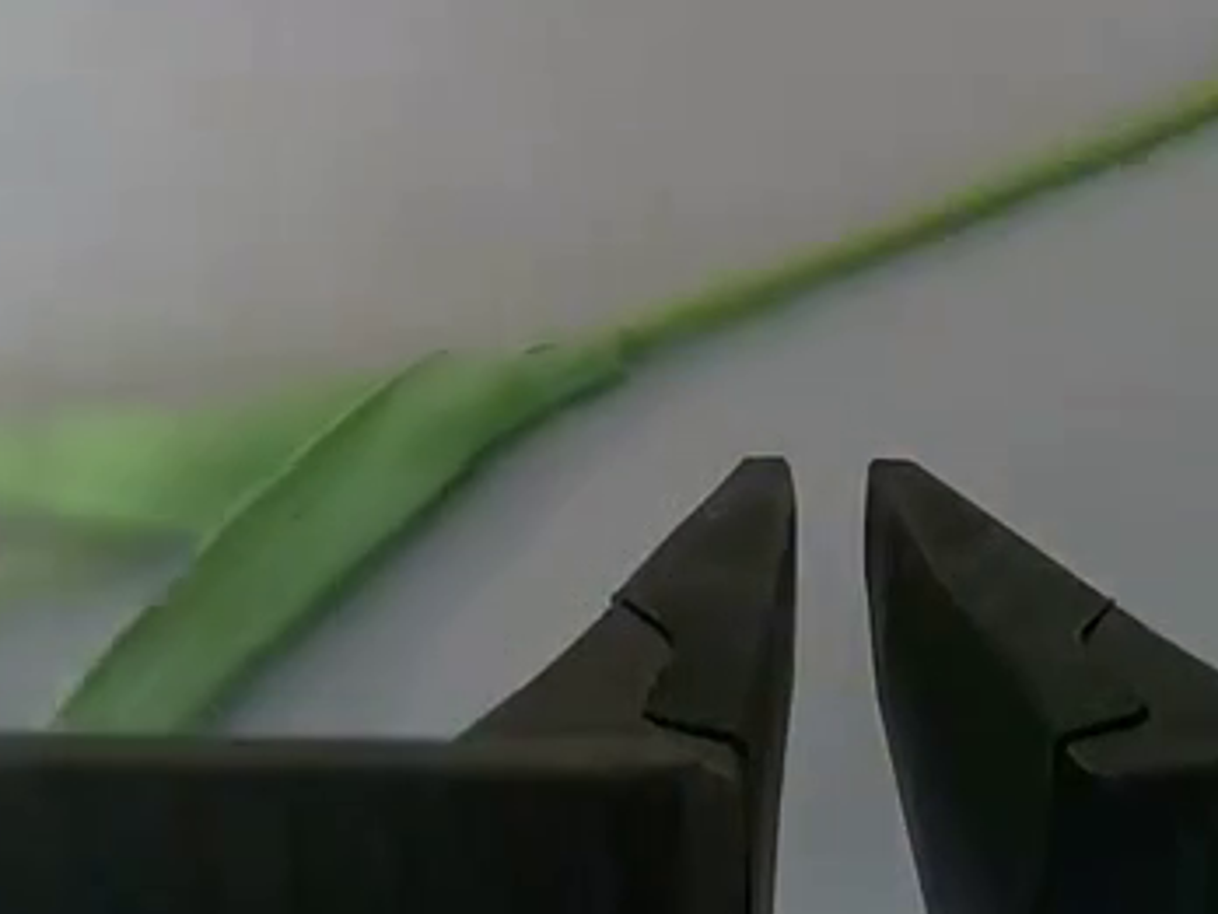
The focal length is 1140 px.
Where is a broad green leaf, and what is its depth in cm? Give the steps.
Position in the image: (390, 457)
Edge pixels: (287, 470), (365, 565)
Span in the image = √((365 − 287)² + (565 − 470)²) = 123 px
True span ≈ 1.6 cm
Distance = focal length × true span / span in the image = 1140 × 1.6 / 123 = 14.8 cm
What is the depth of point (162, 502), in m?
0.15
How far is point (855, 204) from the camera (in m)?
0.15
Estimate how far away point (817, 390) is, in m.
0.15
